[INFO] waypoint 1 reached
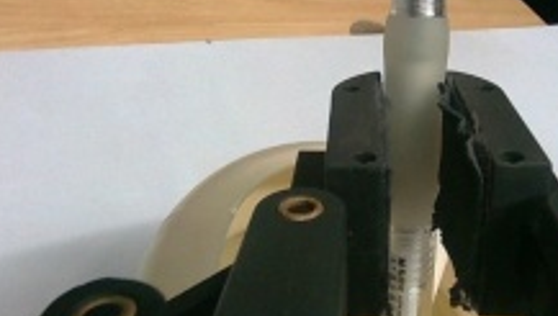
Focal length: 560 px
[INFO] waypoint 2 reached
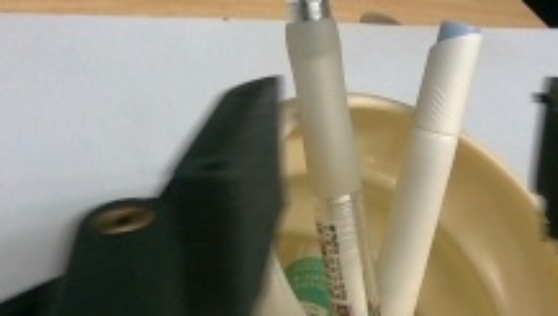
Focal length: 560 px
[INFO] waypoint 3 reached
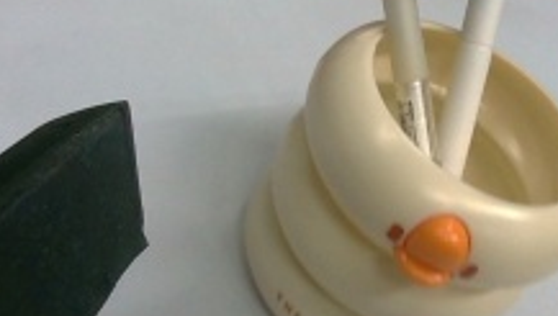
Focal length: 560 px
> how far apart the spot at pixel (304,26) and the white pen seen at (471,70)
171 millimeters
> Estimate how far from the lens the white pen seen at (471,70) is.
183 millimeters
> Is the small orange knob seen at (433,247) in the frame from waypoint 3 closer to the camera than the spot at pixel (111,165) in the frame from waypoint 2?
Yes
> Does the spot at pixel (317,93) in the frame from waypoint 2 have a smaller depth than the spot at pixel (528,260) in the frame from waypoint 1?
No
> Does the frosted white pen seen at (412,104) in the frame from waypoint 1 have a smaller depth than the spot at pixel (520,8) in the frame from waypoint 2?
Yes
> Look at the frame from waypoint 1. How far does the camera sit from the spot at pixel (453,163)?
89 millimeters
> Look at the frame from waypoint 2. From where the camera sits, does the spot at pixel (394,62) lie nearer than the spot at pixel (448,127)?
No
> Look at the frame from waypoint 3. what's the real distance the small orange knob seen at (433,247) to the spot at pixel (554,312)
158 millimeters
